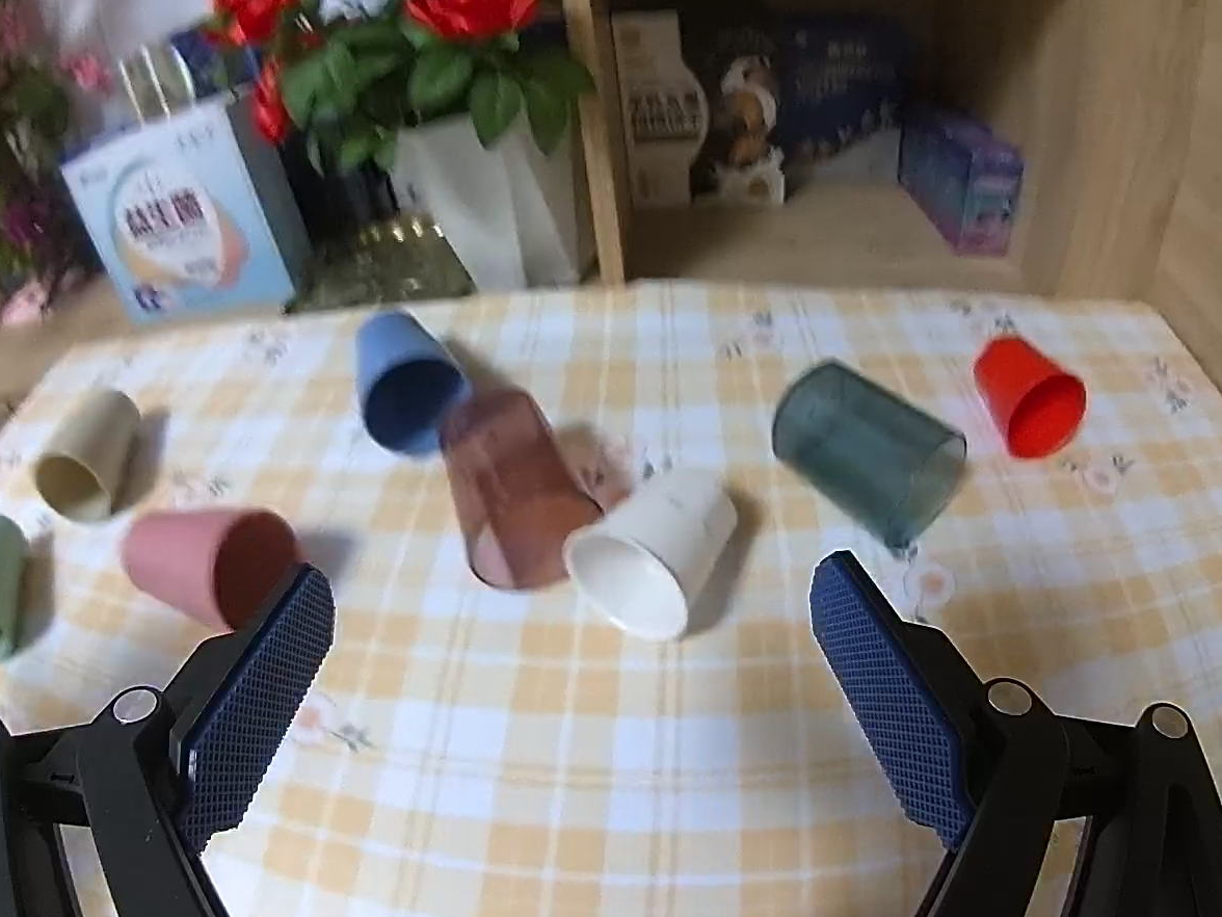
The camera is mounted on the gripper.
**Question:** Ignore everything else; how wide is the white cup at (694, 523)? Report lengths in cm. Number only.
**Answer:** 5.3

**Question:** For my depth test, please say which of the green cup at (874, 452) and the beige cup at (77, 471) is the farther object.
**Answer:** beige cup

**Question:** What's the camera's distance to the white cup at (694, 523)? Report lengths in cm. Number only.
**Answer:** 27.8

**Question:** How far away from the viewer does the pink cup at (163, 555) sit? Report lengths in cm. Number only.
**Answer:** 28.8

